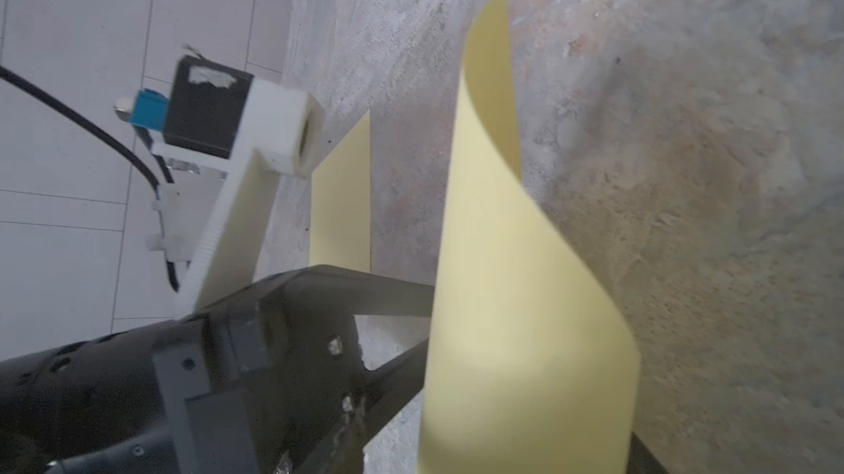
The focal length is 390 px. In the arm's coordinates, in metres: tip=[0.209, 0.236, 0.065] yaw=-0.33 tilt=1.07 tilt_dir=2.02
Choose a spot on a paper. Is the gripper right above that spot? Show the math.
Paper: at (343, 173)
Going straight down, the gripper lands at: (611, 403)
Offset right in the image ~ -0.257 m
Offset up in the image ~ 0.135 m
Image right, in the arm's axes = (cos(yaw), sin(yaw)) = (cos(-0.33), sin(-0.33)) = (0.946, -0.324)
Image up, in the arm's axes = (-sin(yaw), cos(yaw)) = (0.324, 0.946)
Move = offset right * image right + offset up * image up = -0.257 * (0.946, -0.324) + 0.135 * (0.324, 0.946) = (-0.199, 0.211) m
Goal = tip + move = (0.209, 0.236) + (-0.199, 0.211) = (0.010, 0.447) m
Length of the move = sqrt((-0.199)**2 + 0.211**2) = 0.290 m
Lined up (within 0.02 m)? 0.290 >= 0.02, so no
